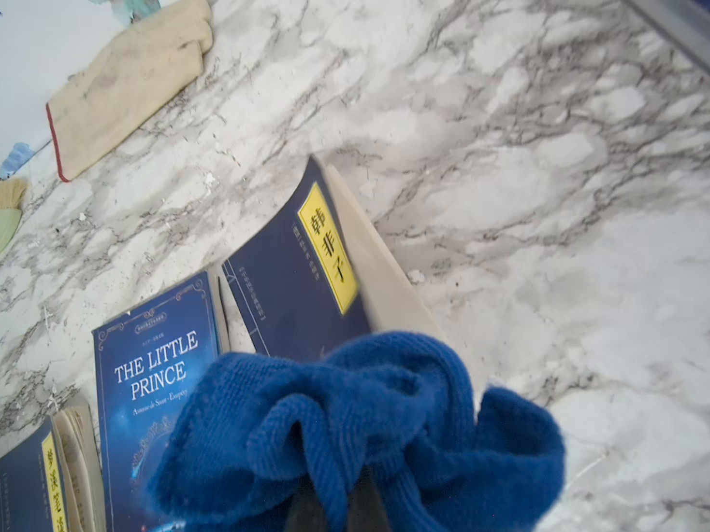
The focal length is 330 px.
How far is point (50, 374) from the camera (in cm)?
34.4
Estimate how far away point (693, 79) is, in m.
0.206
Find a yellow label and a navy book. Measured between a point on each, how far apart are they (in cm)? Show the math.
Yellow label: at (315, 218), depth ~ 24.7 cm
Navy book: at (290, 276), depth ~ 25.7 cm
Offset in the image plane ~ 4.6 cm
Depth offset = 25.7 - 24.7 = 1.0 cm
Total distance = sqrt(offset in the image plane**2 + depth offset**2) = sqrt(4.6**2 + 1.0**2) = 4.7 cm
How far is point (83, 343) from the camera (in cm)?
33.8
